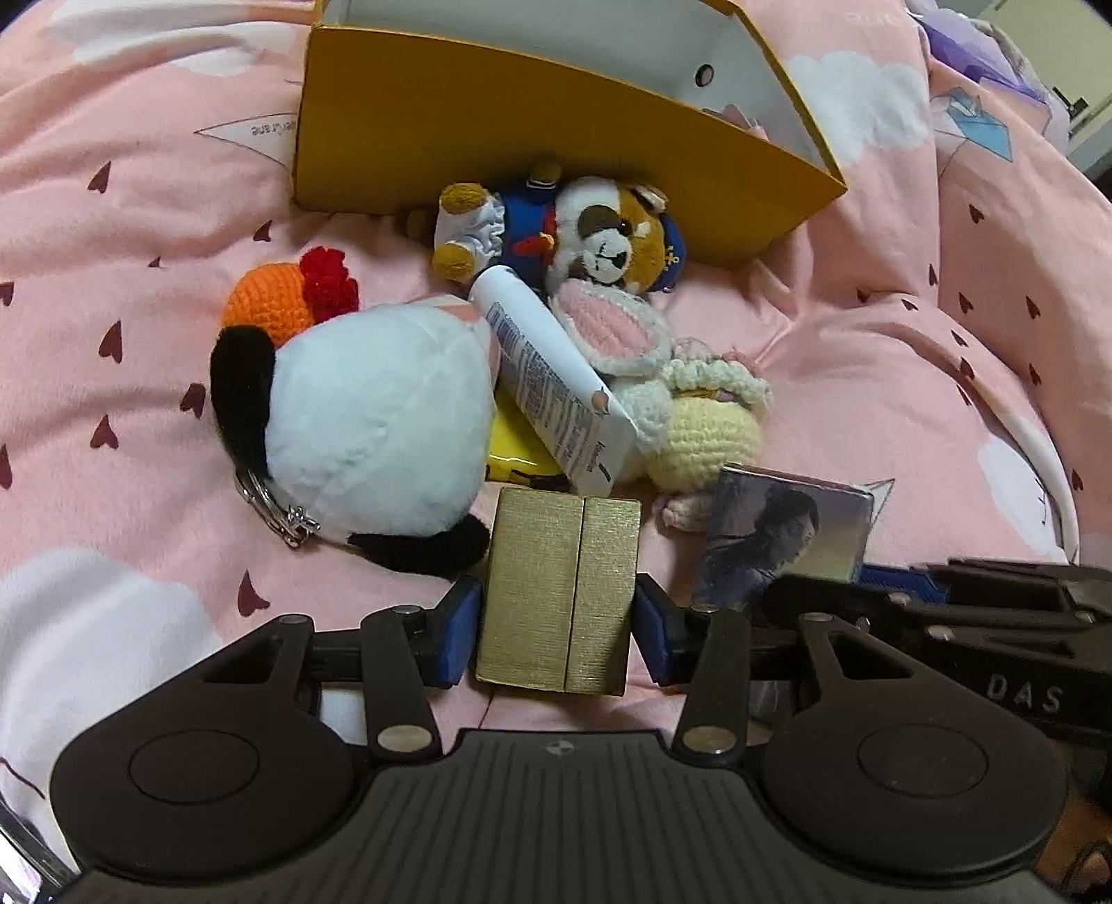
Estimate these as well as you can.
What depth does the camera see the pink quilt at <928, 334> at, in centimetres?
23.4cm

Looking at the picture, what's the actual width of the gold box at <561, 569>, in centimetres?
4.1cm

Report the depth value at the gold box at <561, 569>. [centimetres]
14.5cm

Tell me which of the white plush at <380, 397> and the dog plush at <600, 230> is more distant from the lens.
the dog plush

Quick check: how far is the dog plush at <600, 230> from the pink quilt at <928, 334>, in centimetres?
19.5cm

